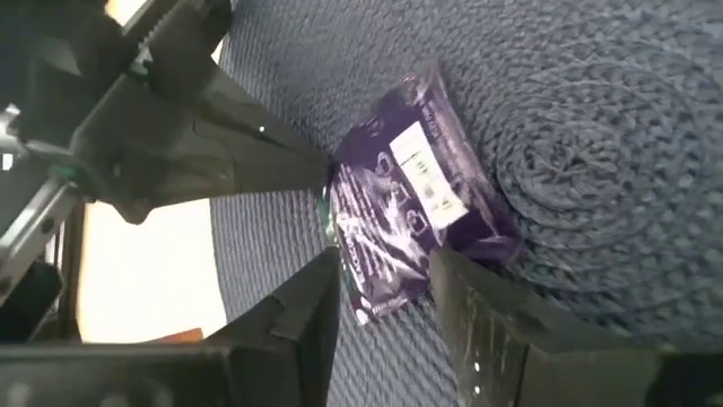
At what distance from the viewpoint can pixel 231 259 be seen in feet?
0.689

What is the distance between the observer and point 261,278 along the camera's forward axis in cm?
18.9

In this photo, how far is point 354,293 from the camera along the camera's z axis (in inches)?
5.48

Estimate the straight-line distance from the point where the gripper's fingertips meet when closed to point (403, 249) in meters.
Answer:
0.014

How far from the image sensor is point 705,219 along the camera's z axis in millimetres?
74

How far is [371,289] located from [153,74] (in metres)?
0.115

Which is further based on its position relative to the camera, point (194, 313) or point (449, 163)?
point (194, 313)

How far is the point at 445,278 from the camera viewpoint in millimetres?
96

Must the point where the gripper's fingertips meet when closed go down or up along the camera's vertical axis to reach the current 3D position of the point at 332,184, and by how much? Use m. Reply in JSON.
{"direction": "up", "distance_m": 0.026}

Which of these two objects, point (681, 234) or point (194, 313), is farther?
point (194, 313)

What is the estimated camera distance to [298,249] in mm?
167

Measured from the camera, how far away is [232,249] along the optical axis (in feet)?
0.685

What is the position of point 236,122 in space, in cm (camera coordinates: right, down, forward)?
(-4.9, -3.2, 14.6)

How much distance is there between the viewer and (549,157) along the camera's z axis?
9.2 cm

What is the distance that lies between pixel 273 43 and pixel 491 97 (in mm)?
119

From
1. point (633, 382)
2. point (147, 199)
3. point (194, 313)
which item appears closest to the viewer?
point (633, 382)

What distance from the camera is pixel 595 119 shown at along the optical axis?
0.279ft

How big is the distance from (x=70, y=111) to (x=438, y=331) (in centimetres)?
14.4

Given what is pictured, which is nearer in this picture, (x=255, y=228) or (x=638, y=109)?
(x=638, y=109)

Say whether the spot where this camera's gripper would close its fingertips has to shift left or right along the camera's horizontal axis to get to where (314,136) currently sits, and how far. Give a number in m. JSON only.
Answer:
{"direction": "left", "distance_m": 0.030}

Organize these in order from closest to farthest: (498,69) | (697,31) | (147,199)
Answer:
(697,31)
(498,69)
(147,199)

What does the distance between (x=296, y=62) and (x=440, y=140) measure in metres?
0.086

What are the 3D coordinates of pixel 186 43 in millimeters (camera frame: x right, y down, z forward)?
(-72, -66, 151)

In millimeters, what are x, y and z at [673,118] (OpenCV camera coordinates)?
(65, -18, 76)

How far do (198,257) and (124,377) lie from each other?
223 mm

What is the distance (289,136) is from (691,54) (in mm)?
126

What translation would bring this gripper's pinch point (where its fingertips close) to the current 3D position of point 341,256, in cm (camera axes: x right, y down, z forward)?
(-1.8, 0.2, 3.3)
